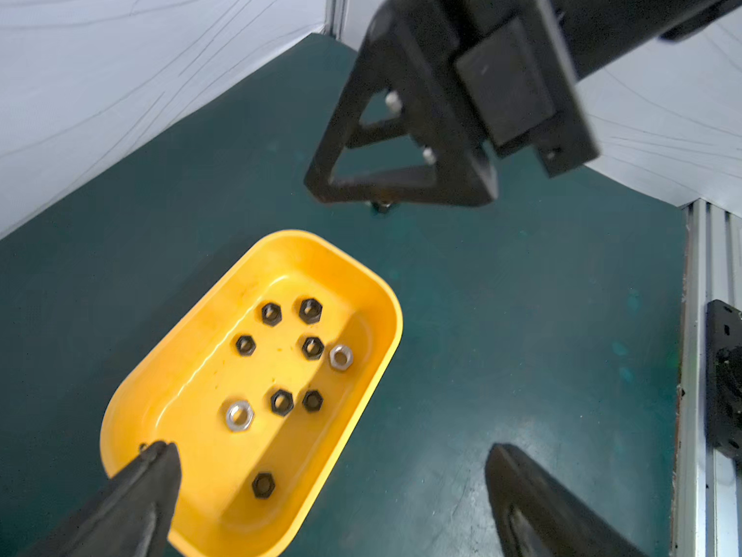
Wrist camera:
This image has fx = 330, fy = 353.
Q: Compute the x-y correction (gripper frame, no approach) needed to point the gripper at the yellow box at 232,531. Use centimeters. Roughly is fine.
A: It's 8 centimeters to the left and 20 centimeters down.
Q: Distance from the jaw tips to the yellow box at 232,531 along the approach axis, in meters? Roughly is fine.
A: Close to 0.08 meters.
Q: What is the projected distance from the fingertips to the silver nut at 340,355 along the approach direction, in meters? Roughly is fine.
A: 0.21 meters in the pointing direction.
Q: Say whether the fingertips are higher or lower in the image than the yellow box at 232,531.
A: In the image, the fingertips appear higher than the yellow box at 232,531.
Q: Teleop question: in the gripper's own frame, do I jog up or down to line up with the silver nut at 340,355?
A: You'd move down.
